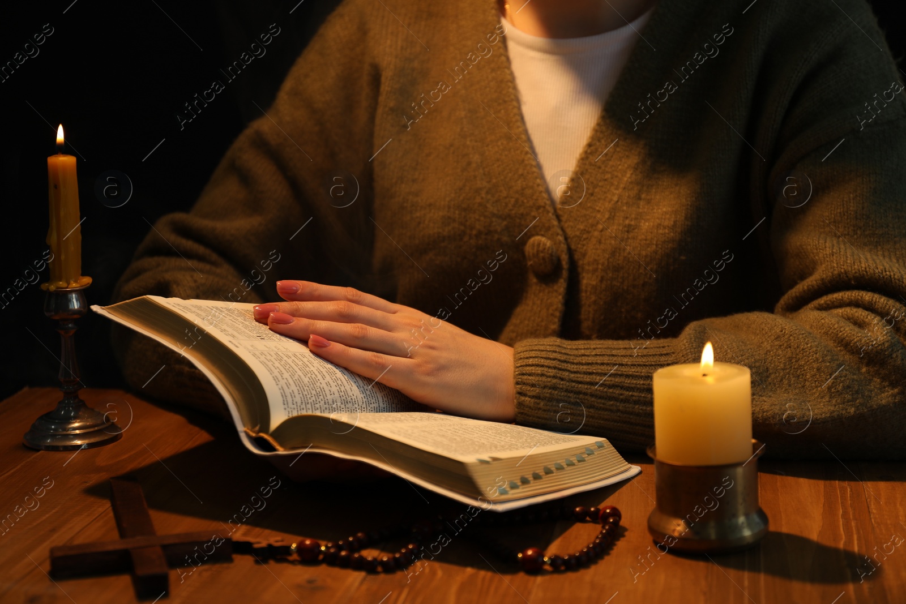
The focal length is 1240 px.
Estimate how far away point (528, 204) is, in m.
0.915
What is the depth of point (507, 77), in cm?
95.7
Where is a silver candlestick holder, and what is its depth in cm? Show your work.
Location: (71, 407)
Endpoints: (67, 287), (71, 450)
Size in pixels = sqrt((71 - 67)**2 + (450 - 287)**2) = 163 px
Actual size ~ 10.5 cm
Distance = focal length * actual size / size in pixels = 1240 * 10.5 / 163 = 79.9 cm
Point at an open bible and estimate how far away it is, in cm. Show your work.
Location: (363, 414)
Endpoints: (96, 309), (626, 477)
Size in pixels = sqrt((626 - 96)**2 + (477 - 309)**2) = 556 px
Actual size ~ 30.7 cm
Distance = focal length * actual size / size in pixels = 1240 * 30.7 / 556 = 68.5 cm
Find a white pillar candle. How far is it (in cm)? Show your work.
Location: (703, 412)
Endpoints: (700, 465), (708, 342)
Size in pixels = sqrt((708 - 700)**2 + (465 - 342)**2) = 123 px
Actual size ~ 6.0 cm
Distance = focal length * actual size / size in pixels = 1240 * 6.0 / 123 = 60.5 cm
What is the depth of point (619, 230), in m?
0.904
